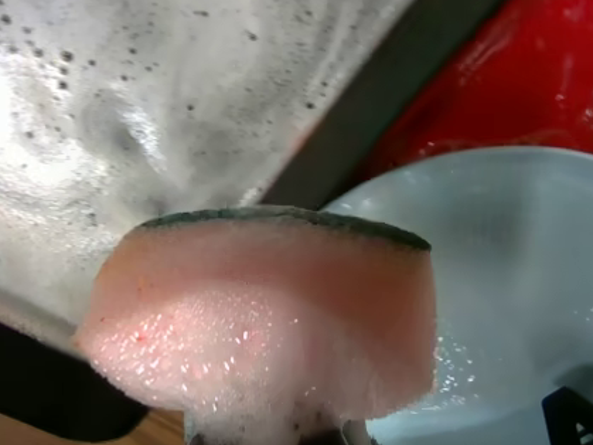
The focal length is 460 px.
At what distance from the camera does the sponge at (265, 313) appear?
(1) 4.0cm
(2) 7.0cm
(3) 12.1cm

2

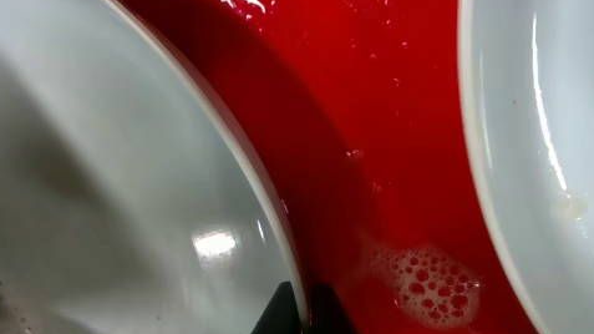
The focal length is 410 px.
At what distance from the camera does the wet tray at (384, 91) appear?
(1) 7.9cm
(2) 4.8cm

1

